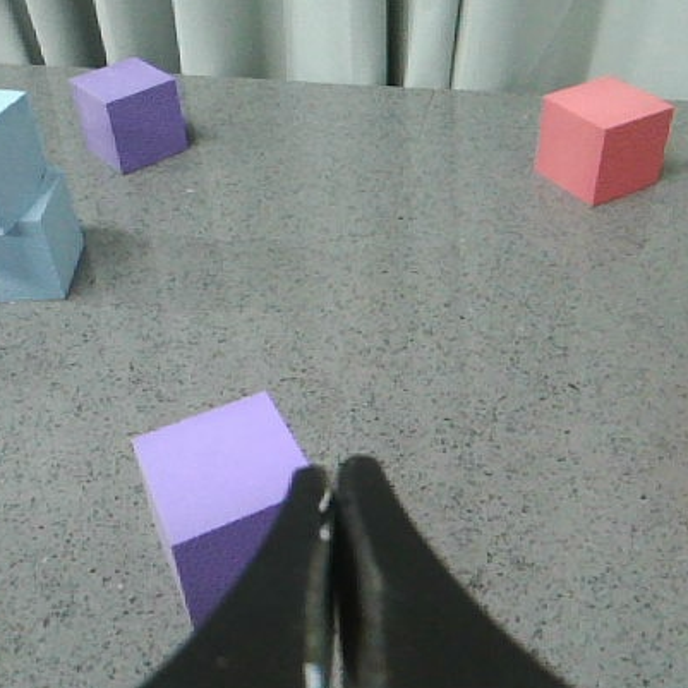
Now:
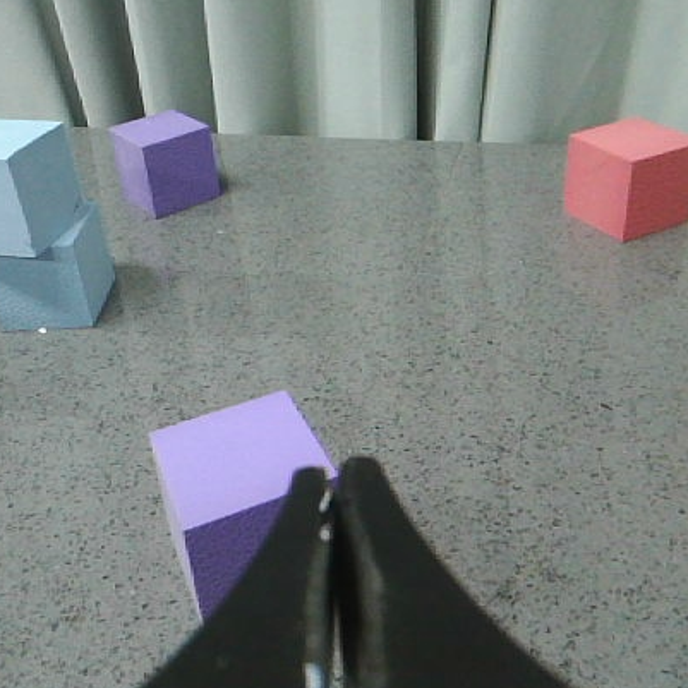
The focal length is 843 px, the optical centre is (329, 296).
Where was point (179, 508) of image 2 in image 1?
[165, 520]
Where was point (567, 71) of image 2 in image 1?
[540, 17]
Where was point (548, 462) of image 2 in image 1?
[518, 446]
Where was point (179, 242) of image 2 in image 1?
[148, 202]
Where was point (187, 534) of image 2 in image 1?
[175, 548]
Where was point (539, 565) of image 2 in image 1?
[509, 553]
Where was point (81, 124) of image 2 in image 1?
[37, 61]
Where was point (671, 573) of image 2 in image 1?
[632, 561]
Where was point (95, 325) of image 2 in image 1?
[66, 297]
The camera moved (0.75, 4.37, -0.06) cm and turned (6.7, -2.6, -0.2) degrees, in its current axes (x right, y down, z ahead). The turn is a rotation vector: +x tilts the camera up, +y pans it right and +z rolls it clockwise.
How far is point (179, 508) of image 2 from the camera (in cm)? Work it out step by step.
Same point in image 1: (165, 520)
Lens distortion: small
With the camera's turn undone = (165, 520) rotated by (-6.7, 2.6, 0.2) degrees = (198, 627)
Disparity in y = 627 - 508 = 119 px
Pixels from centre = 627 - 296 = 331 px
Depth = (focal length · move down - pixels from centre · move ahead) / disparity = (843 · 4.37 - 331 · (-0.06)) / 119 = (3683.91 - (-19.86)) / 119 = 3703.77 / 119 = 31.1 cm
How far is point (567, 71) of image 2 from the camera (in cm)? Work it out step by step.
Same point in image 1: (540, 17)
Lens distortion: small
With the camera's turn undone = (540, 17) rotated by (-6.7, 2.6, 0.2) degrees = (575, 121)
Disparity in y = 121 - 71 = 50 px
Pixels from centre = 121 - 296 = -175 px
Depth = (focal length · move down - pixels from centre · move ahead) / disparity = (843 · 4.37 - (-175) · (-0.06)) / 50 = (3683.91 - 10.5) / 50 = 3673.41 / 50 = 73.5 cm
